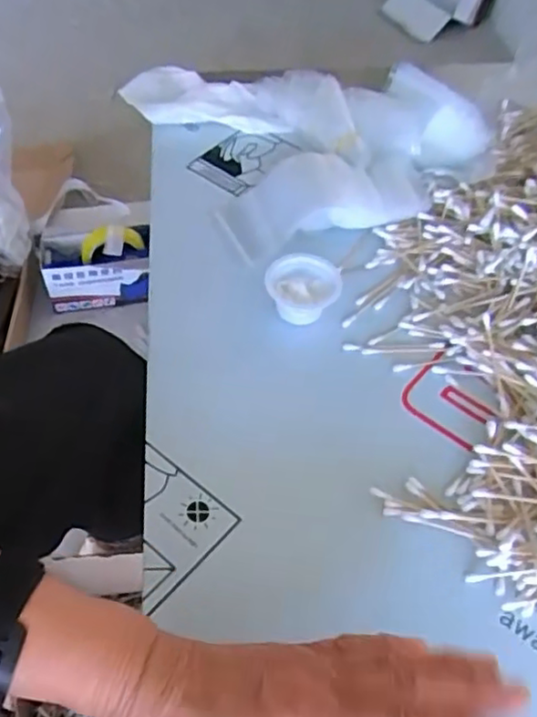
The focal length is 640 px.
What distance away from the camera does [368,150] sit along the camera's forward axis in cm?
58.9

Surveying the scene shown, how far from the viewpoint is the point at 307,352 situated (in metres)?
0.469

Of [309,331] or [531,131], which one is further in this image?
[531,131]

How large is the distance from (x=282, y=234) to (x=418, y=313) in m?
0.126

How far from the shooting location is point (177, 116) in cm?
61.4

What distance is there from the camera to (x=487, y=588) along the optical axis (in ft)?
1.197

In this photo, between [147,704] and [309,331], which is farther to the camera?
[309,331]

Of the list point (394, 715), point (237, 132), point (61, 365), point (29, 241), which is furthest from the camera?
point (29, 241)

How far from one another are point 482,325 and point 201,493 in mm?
226

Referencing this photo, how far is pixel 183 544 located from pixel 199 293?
0.213m

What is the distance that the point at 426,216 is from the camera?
1.757 ft

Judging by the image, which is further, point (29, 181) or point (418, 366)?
point (29, 181)

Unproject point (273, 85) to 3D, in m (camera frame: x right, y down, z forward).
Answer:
(0.003, -0.257, 0.637)

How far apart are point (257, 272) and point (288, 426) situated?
14.5 cm

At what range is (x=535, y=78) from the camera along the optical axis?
59.8 centimetres

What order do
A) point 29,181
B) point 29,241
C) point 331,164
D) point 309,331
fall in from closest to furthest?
point 309,331, point 331,164, point 29,241, point 29,181

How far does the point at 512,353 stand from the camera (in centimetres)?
44.1

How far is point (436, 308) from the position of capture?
0.492 m

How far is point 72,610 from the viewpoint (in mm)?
269

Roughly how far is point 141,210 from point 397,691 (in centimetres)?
94.2

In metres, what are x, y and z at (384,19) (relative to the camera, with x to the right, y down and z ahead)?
(0.289, -0.858, 1.749)

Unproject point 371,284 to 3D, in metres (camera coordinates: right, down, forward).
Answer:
(0.078, -0.056, 0.508)

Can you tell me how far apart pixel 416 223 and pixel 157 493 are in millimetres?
302
